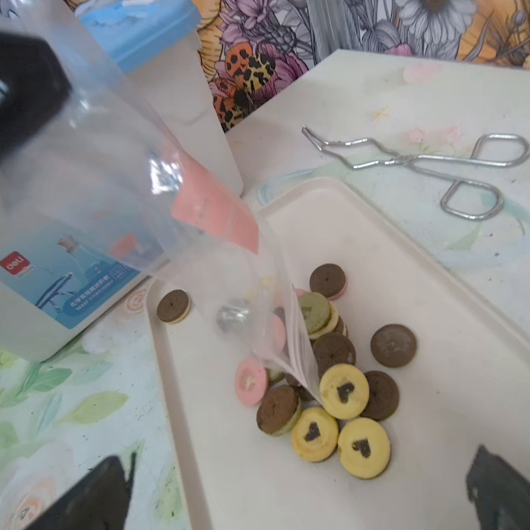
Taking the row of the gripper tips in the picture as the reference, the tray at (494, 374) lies above it.
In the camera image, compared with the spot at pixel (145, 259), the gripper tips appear lower.
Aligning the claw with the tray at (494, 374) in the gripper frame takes 113 millimetres to the right and 63 millimetres down.
